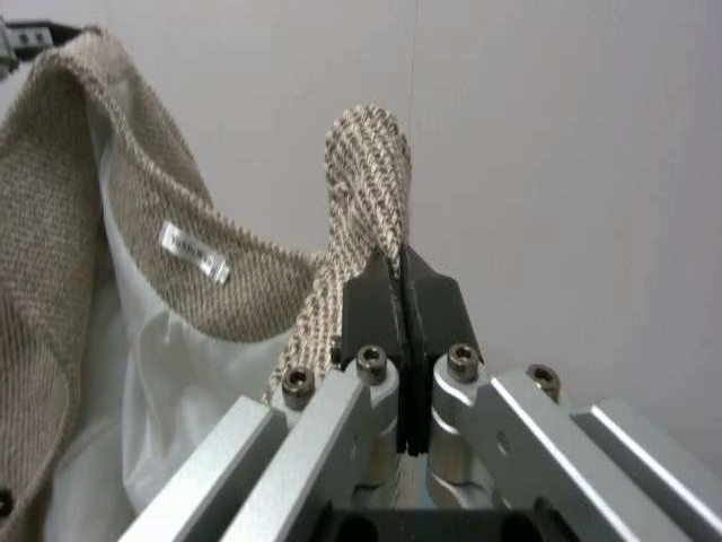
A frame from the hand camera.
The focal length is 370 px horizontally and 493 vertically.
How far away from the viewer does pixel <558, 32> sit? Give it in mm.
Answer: Approx. 584 mm
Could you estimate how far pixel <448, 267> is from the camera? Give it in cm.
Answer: Approx. 76.2 cm
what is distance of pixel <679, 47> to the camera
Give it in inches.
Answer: Approx. 20.1 in
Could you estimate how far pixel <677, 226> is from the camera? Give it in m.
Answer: Approx. 0.547 m
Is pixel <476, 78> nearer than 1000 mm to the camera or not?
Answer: Yes
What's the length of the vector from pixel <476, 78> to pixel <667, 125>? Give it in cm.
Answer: Approx. 29.2 cm
